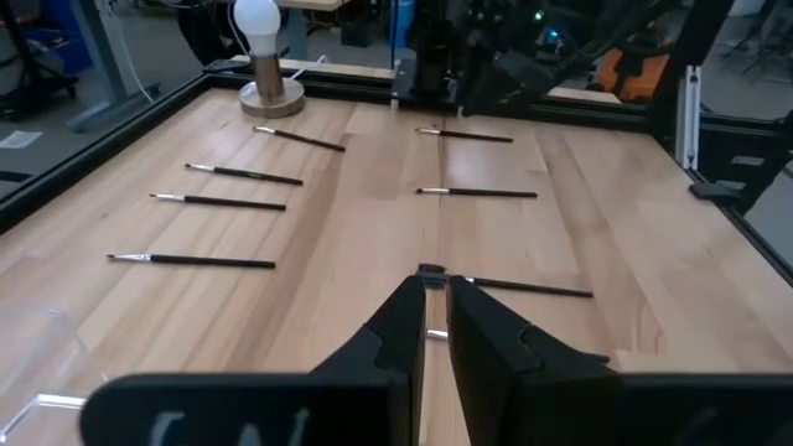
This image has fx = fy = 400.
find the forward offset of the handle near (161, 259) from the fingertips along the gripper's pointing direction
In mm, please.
215mm

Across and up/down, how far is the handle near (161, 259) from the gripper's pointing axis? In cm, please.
21.5cm left / 8.8cm down

